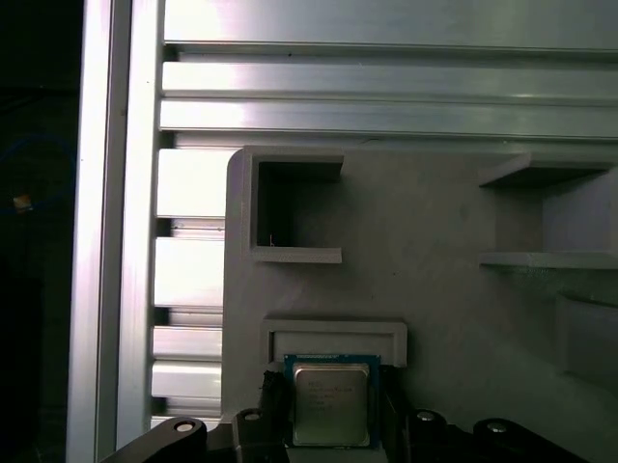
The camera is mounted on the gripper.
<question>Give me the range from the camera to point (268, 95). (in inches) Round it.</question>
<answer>7 in</answer>
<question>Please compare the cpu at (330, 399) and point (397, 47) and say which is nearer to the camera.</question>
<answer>The cpu at (330, 399)</answer>
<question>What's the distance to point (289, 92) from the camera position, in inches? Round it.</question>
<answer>7 in</answer>
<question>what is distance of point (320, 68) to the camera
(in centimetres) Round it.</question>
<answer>17 cm</answer>
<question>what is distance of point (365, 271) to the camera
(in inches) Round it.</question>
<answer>6 in</answer>
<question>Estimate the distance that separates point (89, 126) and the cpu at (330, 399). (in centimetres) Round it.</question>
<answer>16 cm</answer>
